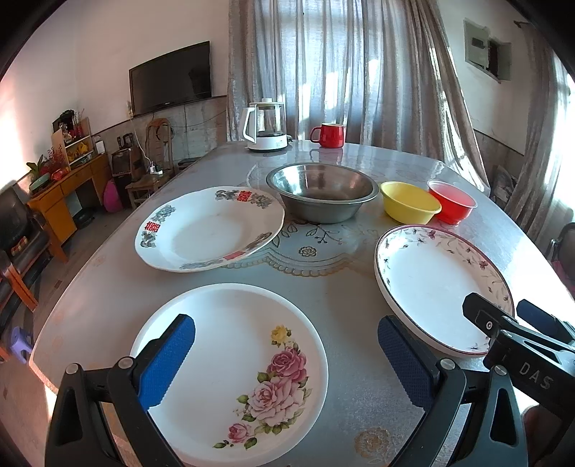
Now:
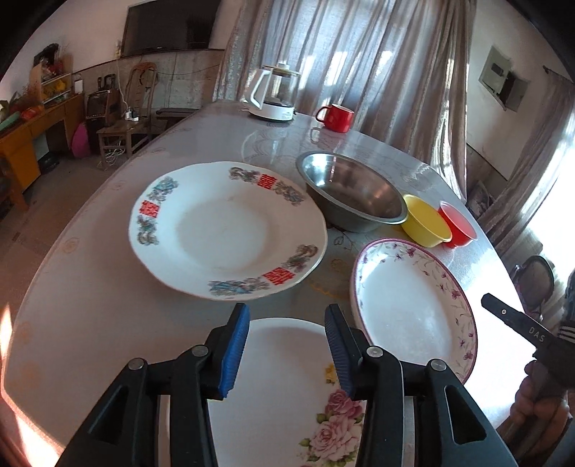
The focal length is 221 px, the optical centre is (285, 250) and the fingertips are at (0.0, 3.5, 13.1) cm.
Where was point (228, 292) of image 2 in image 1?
[192, 267]
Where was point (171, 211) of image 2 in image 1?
[170, 227]
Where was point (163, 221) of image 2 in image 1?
[162, 234]
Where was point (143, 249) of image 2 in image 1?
[143, 250]
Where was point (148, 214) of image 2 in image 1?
[151, 230]
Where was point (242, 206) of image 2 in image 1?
[226, 218]
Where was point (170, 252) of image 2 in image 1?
[163, 251]
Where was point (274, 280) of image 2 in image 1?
[228, 258]
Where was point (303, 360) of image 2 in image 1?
[251, 322]
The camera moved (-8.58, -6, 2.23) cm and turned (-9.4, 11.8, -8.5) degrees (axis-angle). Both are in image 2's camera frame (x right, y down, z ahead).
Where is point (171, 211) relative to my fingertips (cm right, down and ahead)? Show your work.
In image 1: (170, 227)
Lens distortion: too large to triangulate
Depth by eye ~ 20.7 cm
Right of the camera ~ -12.0 cm
Down from the camera ~ -4.1 cm
Offset = (right, down, depth) - fingertips = (-12.0, -4.1, 20.7) - (0.0, 3.5, 13.1) = (-12.0, -7.6, 7.6) cm
Between the fingers? no
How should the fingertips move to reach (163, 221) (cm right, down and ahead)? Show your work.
In image 1: (162, 234)
Lens distortion: too large to triangulate
Depth by eye ~ 19.2 cm
Right of the camera ~ -12.0 cm
Down from the camera ~ -2.8 cm
Offset = (right, down, depth) - fingertips = (-12.0, -2.8, 19.2) - (0.0, 3.5, 13.1) = (-12.0, -6.3, 6.1) cm
Between the fingers? no
